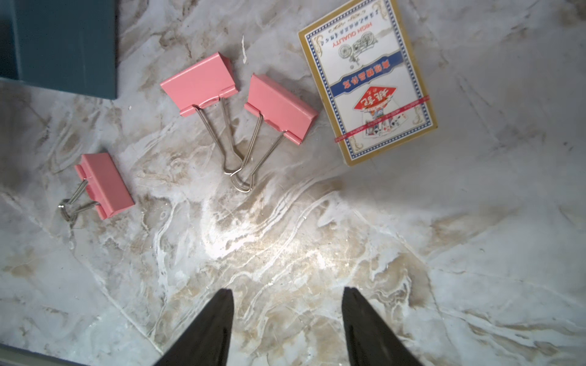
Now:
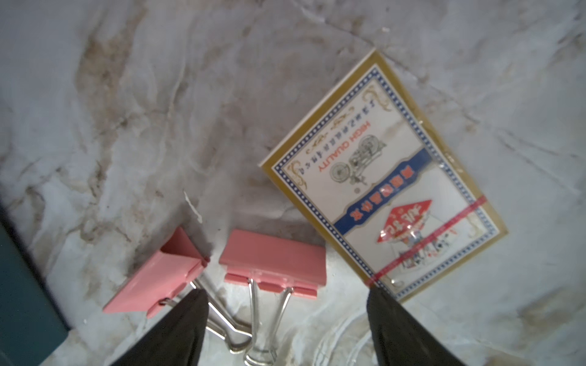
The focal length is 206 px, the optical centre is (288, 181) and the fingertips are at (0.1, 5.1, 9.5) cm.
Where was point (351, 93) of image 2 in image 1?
[366, 1]
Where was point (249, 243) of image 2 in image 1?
[270, 87]
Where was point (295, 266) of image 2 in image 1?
[294, 118]
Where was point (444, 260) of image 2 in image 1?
[393, 136]
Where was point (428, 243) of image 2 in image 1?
[386, 119]
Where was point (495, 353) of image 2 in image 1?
[406, 251]
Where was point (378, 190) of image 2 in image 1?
[364, 71]
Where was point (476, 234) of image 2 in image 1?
[417, 122]
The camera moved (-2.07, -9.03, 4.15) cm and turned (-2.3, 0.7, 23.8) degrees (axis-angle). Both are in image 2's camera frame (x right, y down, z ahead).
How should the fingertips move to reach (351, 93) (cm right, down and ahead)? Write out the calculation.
Same point in image 1: (366, 1)
Lens distortion: small, but non-square pixels can throw off triangulation
Depth by eye ~ 7.7 cm
Right of the camera ~ 2.3 cm
Down from the camera ~ -3.1 cm
From the fingertips = (right, down, depth) - fingertips = (2.3, -3.1, 7.7) - (0.1, 5.1, 9.5) = (2.2, -8.2, -1.8) cm
Between the fingers? no
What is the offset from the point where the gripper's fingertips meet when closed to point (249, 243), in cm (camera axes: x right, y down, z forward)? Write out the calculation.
Same point in image 1: (270, 87)
Lens distortion: small, but non-square pixels can throw off triangulation
Depth by eye ~ 10.3 cm
Right of the camera ~ -2.0 cm
Down from the camera ~ 2.9 cm
From the fingertips = (right, down, depth) - fingertips = (-2.0, 2.9, 10.3) - (0.1, 5.1, 9.5) = (-2.1, -2.2, 0.8) cm
Between the fingers? no
